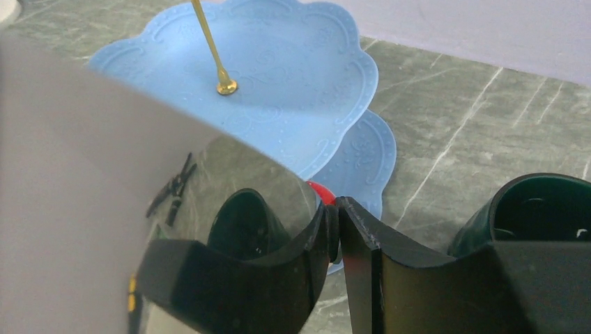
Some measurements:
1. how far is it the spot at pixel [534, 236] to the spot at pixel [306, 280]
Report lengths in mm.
About 214 millimetres.
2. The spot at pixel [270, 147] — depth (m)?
About 0.183 metres.
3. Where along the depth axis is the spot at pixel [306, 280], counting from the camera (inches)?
About 3.4 inches.
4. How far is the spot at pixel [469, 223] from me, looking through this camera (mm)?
About 211 millimetres.
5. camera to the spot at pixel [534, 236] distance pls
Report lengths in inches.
About 8.5 inches.
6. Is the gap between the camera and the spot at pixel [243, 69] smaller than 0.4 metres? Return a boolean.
True
